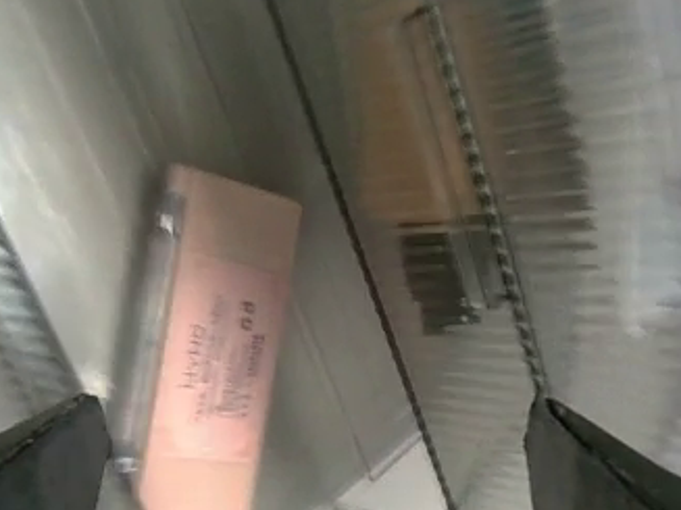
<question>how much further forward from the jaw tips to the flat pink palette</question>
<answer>About 6.9 centimetres along the axis.</answer>
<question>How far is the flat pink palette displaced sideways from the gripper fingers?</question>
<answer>Close to 3.6 centimetres left.</answer>
